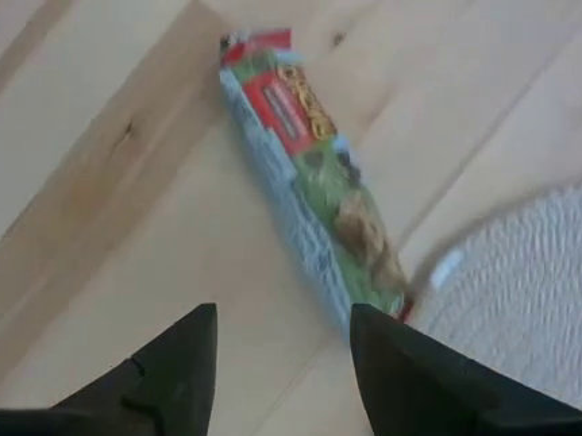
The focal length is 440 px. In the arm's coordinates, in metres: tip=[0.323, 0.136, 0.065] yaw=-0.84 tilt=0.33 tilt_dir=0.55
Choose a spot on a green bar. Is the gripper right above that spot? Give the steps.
Green bar: pixel (316, 189)
Where the gripper would land: (257, 283)
Error right in the picture ~ 0.020 m
Error up in the picture ~ 0.037 m
Picture right, in the arm's axes = (cos(yaw), sin(yaw)) = (cos(-0.84), sin(-0.84)) = (0.667, -0.745)
Picture up, in the arm's axes = (-sin(yaw), cos(yaw)) = (0.745, 0.667)
Move = error right * picture right + error up * picture up = 0.020 * (0.667, -0.745) + 0.037 * (0.745, 0.667) = (0.041, 0.010) m
Target = tip + move = (0.323, 0.136) + (0.041, 0.010) = (0.364, 0.146) m
Distance to move = sqrt(0.041**2 + 0.010**2) = 0.042 m
Lined up (within 0.02 m)? 0.042 >= 0.02, so no
